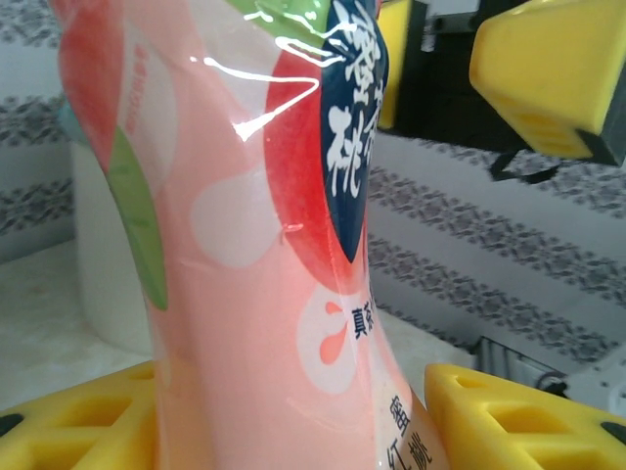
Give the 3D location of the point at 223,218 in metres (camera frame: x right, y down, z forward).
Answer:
(-0.012, -0.003, 0.054)

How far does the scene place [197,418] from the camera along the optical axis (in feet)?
0.183

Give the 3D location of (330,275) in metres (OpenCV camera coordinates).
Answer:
(0.004, 0.006, 0.062)

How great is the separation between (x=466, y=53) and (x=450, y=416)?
0.560 ft

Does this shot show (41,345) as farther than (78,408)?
Yes

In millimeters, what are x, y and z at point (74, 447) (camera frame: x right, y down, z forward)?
(-35, 31, 57)

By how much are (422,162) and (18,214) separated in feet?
2.189

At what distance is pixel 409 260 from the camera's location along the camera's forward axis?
2.532ft

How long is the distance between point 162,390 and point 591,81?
12.1 cm

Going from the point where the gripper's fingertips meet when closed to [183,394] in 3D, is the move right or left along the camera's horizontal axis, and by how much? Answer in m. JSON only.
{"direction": "left", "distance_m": 0.019}

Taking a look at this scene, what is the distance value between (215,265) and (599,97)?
4.24 inches

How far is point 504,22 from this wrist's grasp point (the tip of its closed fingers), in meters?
0.103

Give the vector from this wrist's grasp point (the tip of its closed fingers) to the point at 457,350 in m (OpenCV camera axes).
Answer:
(0.275, 0.170, 0.608)

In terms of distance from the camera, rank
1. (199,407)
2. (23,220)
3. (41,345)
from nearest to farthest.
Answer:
(199,407) → (41,345) → (23,220)

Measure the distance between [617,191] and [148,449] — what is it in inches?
29.72

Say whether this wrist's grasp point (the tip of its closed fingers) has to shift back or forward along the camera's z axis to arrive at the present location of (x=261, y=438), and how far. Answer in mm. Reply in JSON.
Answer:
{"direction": "back", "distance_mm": 39}

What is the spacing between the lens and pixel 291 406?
56 mm

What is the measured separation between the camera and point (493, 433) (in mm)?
61

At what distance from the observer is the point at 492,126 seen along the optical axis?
17.8 cm

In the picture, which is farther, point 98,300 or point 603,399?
point 98,300

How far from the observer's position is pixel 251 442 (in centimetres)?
5.5

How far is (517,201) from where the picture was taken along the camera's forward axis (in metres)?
0.662

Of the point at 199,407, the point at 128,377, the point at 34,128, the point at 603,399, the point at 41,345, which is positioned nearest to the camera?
the point at 199,407

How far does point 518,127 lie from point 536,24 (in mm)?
34

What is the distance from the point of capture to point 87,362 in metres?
0.463

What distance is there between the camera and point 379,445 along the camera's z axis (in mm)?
60

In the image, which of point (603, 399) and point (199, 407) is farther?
point (603, 399)
